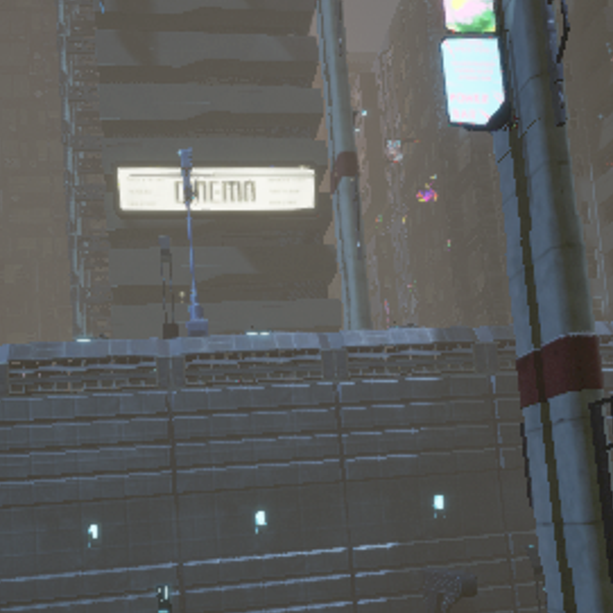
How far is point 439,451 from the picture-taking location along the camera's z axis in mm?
26443

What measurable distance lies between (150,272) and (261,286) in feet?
19.9

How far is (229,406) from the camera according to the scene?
25441mm

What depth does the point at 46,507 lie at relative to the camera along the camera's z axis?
2356 centimetres

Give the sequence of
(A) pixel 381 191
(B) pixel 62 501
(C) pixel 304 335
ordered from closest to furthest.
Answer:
(B) pixel 62 501
(C) pixel 304 335
(A) pixel 381 191

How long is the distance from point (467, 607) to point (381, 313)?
40.6 m

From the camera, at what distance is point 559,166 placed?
15294mm

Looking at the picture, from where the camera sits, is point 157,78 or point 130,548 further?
point 157,78

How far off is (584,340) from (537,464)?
113 inches

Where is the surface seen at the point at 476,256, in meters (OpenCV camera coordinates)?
(10.89, -2.77, 48.03)

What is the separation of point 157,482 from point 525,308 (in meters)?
14.3

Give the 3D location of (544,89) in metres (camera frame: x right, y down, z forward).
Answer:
(4.77, -4.16, 15.68)

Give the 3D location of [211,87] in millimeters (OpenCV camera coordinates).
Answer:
(-5137, -11299, 42164)

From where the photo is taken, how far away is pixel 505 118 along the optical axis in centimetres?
1621

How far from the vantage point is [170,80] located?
43.2 m

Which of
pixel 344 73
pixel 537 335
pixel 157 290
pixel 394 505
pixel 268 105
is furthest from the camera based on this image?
pixel 268 105

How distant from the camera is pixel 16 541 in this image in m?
23.1

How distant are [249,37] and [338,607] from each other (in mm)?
31840

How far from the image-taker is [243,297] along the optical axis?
4035 cm

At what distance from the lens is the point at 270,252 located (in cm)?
3990

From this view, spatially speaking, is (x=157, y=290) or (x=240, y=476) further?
(x=157, y=290)

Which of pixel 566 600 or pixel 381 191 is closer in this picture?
pixel 566 600

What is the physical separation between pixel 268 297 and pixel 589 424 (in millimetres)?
28010
